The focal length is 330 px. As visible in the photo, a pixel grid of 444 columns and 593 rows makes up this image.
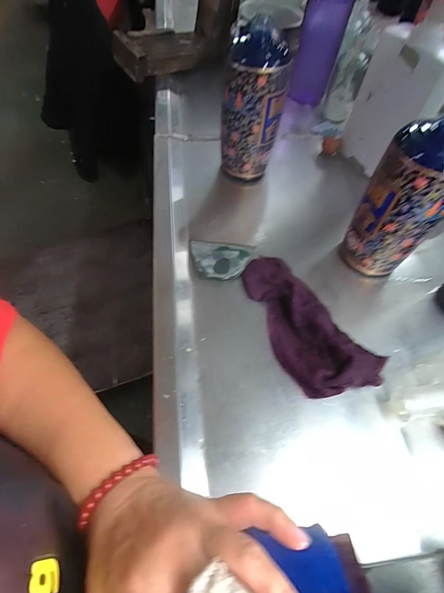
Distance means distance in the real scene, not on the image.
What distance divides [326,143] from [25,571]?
62.2 centimetres

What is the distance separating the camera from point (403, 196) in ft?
1.056

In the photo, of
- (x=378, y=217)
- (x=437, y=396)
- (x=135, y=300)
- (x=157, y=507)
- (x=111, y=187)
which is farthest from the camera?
(x=111, y=187)

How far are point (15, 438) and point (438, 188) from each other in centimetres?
42.0

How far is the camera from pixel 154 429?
297 mm

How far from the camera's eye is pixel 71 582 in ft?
0.644

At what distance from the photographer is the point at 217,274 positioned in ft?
1.293

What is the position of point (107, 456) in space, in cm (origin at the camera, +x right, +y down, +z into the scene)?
(-8.6, 11.9, 24.6)

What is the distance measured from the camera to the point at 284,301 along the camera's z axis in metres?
0.373

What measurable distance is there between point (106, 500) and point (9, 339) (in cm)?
16.4

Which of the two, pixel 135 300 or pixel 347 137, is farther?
pixel 135 300

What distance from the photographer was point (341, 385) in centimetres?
32.0

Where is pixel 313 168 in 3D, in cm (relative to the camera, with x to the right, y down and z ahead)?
(16.0, -22.4, 57.7)

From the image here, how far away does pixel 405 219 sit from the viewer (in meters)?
0.337

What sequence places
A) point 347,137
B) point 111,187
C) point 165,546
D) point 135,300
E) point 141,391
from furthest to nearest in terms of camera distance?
point 111,187
point 135,300
point 141,391
point 347,137
point 165,546

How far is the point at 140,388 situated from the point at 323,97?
0.818m

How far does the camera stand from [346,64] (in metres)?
0.594

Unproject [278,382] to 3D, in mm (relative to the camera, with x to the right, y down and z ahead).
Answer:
(58, 88, 337)

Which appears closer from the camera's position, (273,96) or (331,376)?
(331,376)

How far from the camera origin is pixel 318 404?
12.76 inches

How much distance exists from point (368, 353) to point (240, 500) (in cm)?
22.6

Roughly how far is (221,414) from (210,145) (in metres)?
0.454

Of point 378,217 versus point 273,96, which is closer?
point 378,217
